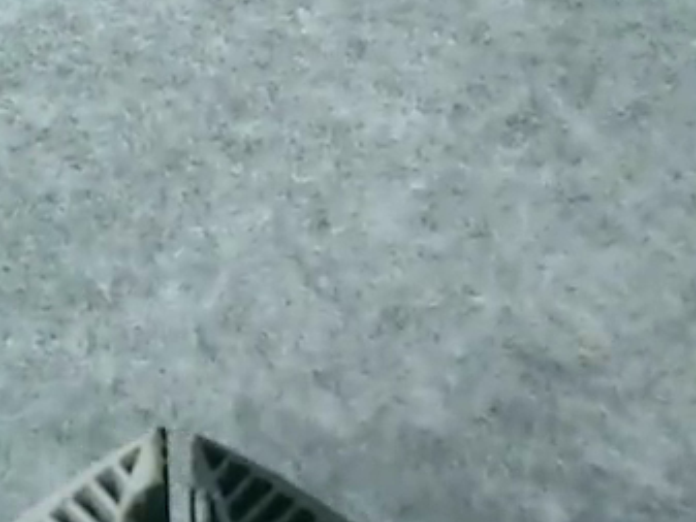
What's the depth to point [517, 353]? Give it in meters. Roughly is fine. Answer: It's about 0.19 meters away.
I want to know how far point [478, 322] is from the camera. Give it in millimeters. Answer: Close to 193 millimeters.
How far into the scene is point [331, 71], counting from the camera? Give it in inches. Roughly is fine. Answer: Looks like 9 inches.
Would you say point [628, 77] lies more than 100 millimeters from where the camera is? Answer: yes
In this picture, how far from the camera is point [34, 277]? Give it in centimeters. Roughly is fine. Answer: I'd say 18 centimeters.
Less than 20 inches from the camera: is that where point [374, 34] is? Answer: yes
